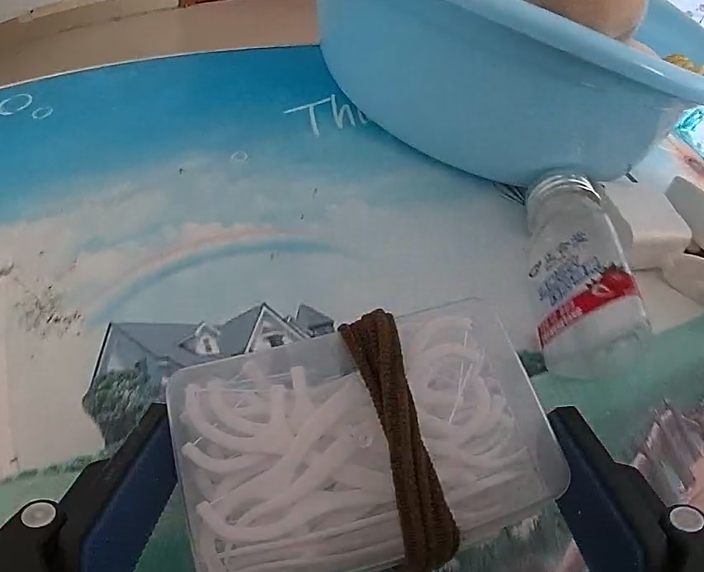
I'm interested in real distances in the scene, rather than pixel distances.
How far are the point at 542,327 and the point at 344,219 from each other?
0.084m

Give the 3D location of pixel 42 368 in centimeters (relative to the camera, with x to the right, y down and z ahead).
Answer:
(-9.3, 2.5, 13.1)

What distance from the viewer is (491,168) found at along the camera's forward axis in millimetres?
204

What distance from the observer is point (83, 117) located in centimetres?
20.5

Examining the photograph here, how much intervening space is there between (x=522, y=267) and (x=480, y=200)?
0.127ft

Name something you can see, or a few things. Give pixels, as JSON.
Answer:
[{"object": "clear floss-pick box", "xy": [356, 447]}, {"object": "brown hair tie", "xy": [399, 447]}]

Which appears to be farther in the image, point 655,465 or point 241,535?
point 655,465

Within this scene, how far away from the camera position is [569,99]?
0.513 ft

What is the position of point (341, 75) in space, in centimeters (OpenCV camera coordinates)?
(-0.5, -9.7, 22.1)

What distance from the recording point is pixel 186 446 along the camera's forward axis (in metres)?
0.099

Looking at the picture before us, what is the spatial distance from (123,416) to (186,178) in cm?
10.1

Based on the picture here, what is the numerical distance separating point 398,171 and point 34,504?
187mm

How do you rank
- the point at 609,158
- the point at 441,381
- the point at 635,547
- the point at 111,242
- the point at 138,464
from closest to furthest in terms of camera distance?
the point at 635,547
the point at 138,464
the point at 441,381
the point at 111,242
the point at 609,158

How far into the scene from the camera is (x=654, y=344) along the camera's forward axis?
18.2 centimetres

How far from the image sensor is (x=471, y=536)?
89 millimetres

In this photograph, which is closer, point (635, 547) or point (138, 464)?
point (635, 547)

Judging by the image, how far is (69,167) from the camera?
183 millimetres

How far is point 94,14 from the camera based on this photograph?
125.1 cm
